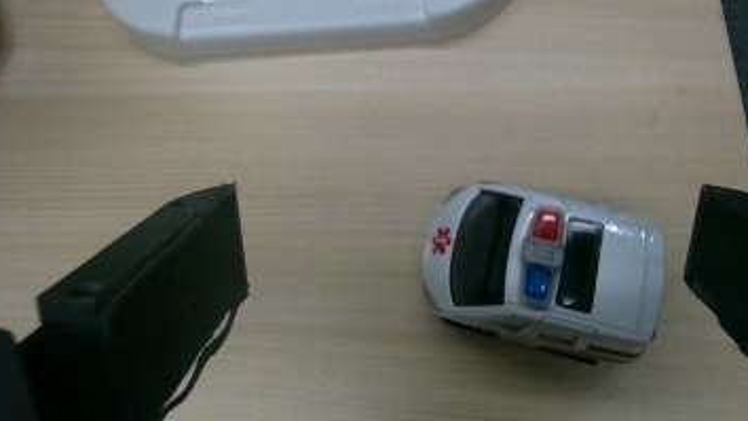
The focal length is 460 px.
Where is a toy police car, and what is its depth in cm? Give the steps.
Position in the image: (544, 265)
Opposite edges: (428, 243), (659, 301)
Size in pixels = √((659 - 428)² + (301 - 243)²) = 238 px
Actual size ≈ 5.7 cm
Depth = focal length × actual size / size in pixels = 460 × 5.7 / 238 = 11.0 cm
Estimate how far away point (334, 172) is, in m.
0.159
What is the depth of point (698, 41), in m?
0.164
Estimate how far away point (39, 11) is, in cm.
18.9
